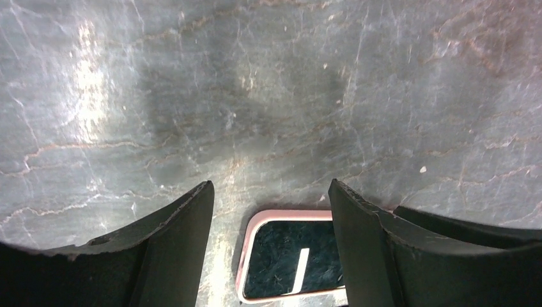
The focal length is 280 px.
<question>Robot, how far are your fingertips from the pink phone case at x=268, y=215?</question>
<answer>Approx. 5 centimeters</answer>
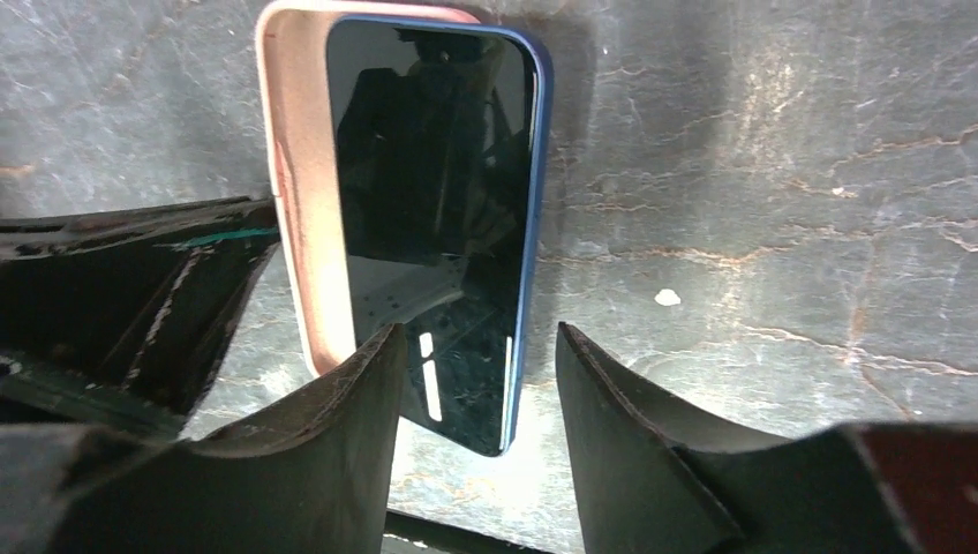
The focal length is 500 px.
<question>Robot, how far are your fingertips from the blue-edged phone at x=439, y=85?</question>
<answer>Approx. 7 centimeters</answer>
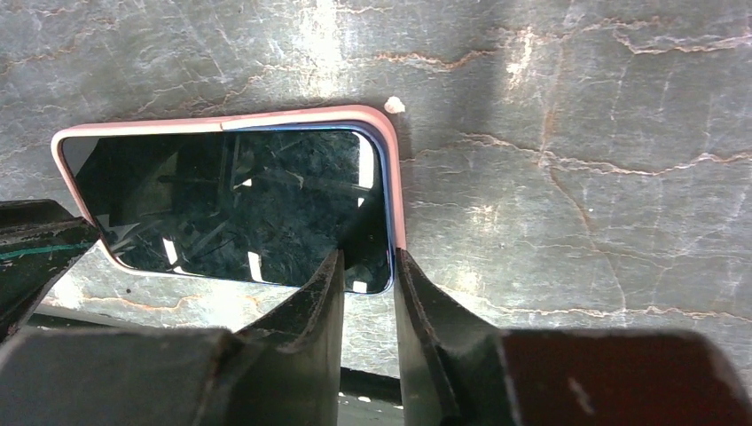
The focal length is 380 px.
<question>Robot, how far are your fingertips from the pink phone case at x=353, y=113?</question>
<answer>Approx. 6 centimeters</answer>
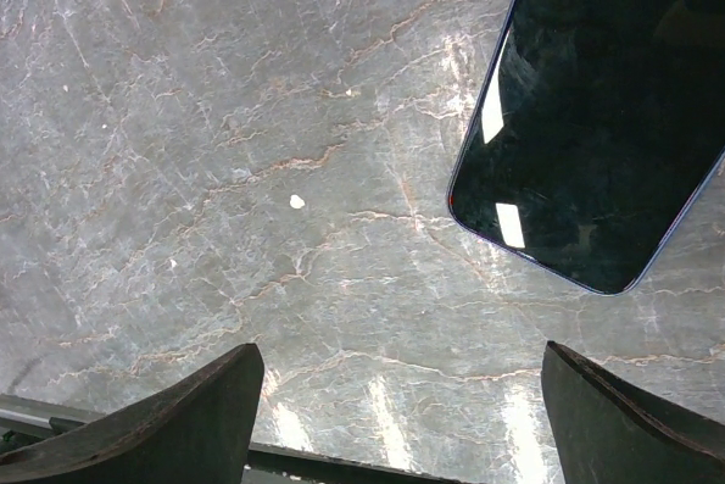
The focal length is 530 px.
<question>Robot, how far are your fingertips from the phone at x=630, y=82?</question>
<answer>Approx. 10 centimeters</answer>
